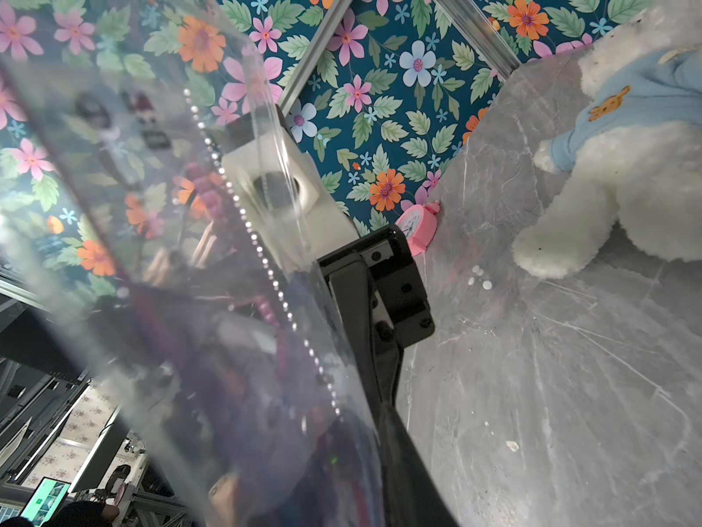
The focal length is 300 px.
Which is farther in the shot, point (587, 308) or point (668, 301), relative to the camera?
point (587, 308)

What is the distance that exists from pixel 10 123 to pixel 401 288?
0.17m

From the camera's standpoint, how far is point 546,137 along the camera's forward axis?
0.50 metres

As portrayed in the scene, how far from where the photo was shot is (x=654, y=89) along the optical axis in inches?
10.83

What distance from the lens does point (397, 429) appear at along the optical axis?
0.273 ft

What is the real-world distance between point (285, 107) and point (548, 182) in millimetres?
510

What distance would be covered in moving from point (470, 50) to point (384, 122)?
9.68 inches

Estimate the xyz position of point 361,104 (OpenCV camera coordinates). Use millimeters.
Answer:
(23, -348, 687)

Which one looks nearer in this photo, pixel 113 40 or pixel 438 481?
pixel 113 40

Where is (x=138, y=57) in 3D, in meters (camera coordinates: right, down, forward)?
(-0.053, -0.048, 0.071)

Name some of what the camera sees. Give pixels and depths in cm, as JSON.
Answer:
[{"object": "white plush bear", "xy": [657, 159], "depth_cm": 25.9}]

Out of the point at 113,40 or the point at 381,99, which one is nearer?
the point at 113,40

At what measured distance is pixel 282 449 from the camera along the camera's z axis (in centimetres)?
7.4

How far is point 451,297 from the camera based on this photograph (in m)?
0.51

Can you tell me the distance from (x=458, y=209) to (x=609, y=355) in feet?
1.19

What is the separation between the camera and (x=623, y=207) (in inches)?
9.97

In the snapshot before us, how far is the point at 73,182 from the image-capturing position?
6.3 centimetres

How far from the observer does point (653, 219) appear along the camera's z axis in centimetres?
22.4
